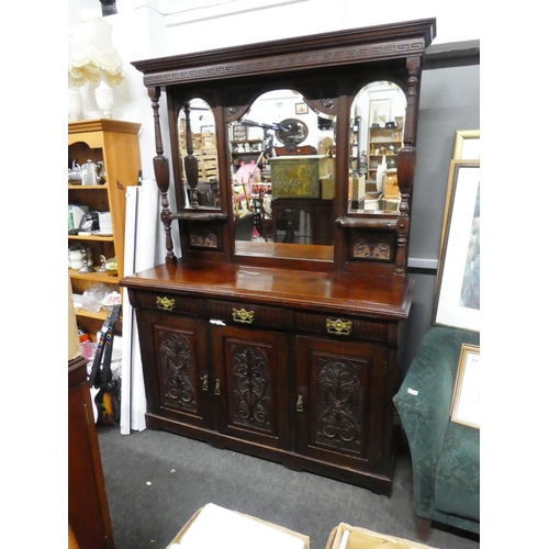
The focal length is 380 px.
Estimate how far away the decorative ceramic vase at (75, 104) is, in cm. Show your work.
Edge pixels: (74, 86), (75, 121)
Real span: about 19.9 cm
Span in pixels = sqrt((75 - 74)^2 + (121 - 86)^2) = 35 px
Depth = focal length * real span / span in pixels = 380 * 19.9 / 35 = 216.1 cm
